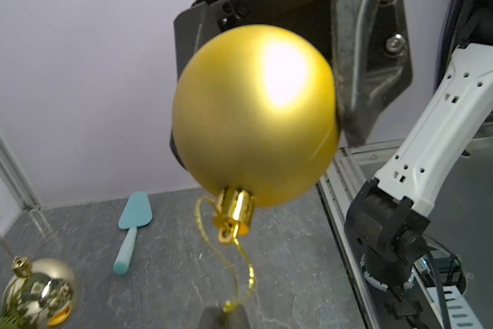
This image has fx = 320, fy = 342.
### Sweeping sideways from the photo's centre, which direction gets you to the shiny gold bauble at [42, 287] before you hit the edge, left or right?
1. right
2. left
2. left

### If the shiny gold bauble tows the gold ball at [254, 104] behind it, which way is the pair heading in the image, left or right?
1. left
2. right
1. left

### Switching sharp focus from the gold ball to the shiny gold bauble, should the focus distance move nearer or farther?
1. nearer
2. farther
2. farther

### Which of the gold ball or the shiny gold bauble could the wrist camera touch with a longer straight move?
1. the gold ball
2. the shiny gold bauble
2. the shiny gold bauble

